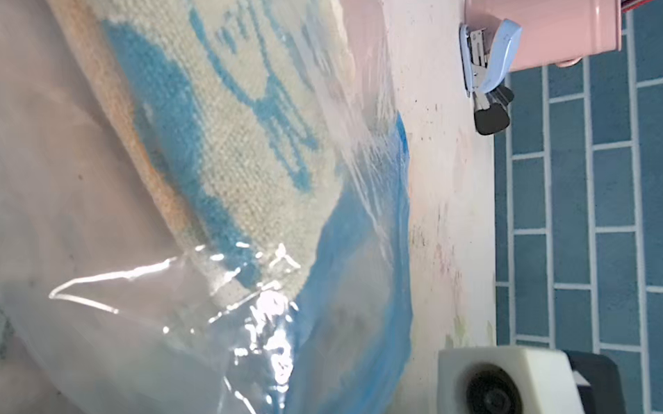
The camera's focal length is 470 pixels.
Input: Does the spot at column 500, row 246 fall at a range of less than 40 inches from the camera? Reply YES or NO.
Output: YES
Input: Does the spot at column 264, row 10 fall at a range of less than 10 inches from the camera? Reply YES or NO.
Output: YES
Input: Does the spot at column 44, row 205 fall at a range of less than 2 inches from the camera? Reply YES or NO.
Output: NO
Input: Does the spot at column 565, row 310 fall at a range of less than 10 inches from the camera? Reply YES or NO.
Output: NO
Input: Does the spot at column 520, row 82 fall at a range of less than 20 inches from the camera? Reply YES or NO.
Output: NO
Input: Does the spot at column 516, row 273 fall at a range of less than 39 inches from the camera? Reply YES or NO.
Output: YES
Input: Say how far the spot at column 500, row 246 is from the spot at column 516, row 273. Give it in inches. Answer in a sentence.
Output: The distance is about 1.4 inches.
